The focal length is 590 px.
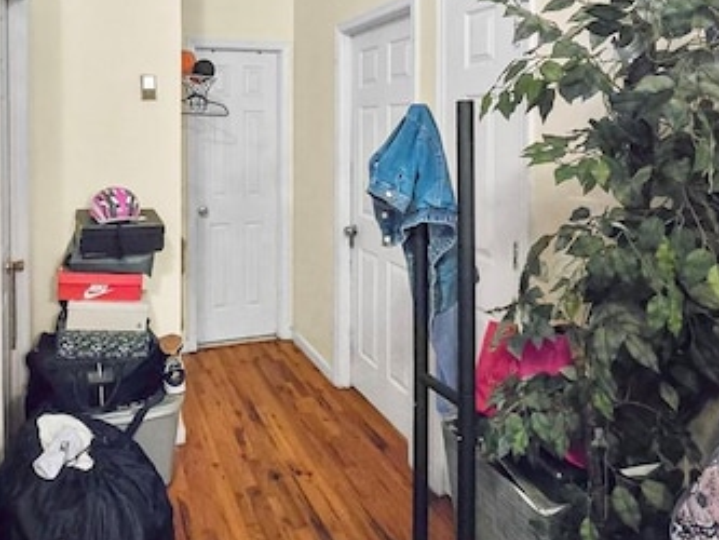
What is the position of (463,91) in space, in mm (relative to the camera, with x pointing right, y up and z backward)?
(386, 687, -2211)

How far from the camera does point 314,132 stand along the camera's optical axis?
3.43m

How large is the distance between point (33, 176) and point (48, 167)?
0.07m

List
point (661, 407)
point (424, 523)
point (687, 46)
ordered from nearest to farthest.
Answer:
point (687, 46), point (661, 407), point (424, 523)

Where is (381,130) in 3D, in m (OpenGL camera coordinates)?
(0.10, 0.70, -2.84)

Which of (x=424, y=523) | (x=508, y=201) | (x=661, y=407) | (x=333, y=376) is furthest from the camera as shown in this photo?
(x=333, y=376)

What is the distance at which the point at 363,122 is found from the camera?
299cm

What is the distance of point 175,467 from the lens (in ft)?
8.38

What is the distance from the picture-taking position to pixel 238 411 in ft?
9.98

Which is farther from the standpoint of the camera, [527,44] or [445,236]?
[527,44]

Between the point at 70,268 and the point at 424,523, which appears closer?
the point at 424,523

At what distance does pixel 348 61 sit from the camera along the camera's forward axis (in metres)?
3.02

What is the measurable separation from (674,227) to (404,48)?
1.77 meters

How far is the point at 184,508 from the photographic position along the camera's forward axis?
7.53 feet

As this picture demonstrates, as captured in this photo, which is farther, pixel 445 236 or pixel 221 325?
pixel 221 325

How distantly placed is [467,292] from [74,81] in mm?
2043

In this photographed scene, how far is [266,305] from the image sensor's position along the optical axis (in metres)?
3.98

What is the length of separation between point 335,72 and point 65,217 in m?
1.56

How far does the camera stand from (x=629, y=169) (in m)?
1.15

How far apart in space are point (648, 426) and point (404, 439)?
1.65 m

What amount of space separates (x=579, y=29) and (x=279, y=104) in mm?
2830

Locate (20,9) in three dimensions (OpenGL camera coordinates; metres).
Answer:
(-1.33, 1.02, -2.05)

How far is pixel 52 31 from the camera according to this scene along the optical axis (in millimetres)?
2289
